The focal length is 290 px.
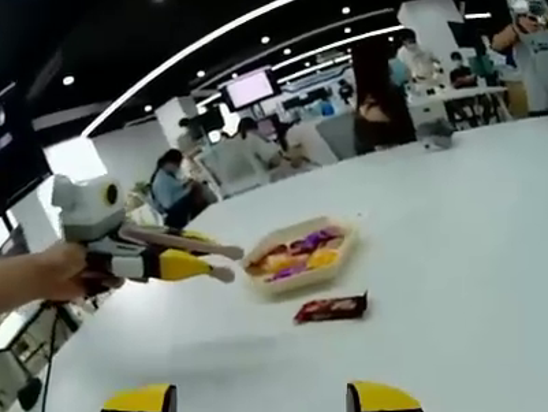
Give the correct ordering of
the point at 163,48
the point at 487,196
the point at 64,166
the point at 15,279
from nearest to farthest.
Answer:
the point at 15,279 → the point at 487,196 → the point at 163,48 → the point at 64,166

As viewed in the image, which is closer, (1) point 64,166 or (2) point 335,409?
(2) point 335,409

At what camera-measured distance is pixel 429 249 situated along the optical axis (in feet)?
1.21

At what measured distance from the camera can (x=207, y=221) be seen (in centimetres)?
110.5

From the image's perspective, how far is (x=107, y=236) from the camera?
0.905ft

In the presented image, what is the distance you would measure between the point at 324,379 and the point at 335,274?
18.0 cm

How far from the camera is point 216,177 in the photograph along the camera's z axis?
7.157ft

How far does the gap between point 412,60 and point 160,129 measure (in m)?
4.85

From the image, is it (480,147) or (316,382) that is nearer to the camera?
(316,382)

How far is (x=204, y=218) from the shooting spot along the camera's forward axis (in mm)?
1165

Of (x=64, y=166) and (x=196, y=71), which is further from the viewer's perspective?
(x=196, y=71)

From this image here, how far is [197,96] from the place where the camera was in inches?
209.75

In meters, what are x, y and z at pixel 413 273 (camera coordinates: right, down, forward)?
(0.182, 0.081, 0.338)

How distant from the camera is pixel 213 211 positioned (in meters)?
1.20

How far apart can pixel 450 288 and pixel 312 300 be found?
184 mm

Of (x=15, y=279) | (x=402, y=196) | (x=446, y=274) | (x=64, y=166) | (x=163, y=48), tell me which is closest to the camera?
(x=15, y=279)

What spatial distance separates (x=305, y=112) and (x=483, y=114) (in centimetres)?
322.1

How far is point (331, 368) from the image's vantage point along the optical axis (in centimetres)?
25.2

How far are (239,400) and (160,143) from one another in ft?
19.75

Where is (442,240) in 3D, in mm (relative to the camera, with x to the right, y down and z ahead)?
(249, 42, 376)

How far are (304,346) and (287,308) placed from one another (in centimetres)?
8.6

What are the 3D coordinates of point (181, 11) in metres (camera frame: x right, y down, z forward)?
(-1.152, -2.618, 3.048)

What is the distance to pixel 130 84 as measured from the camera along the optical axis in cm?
428.6
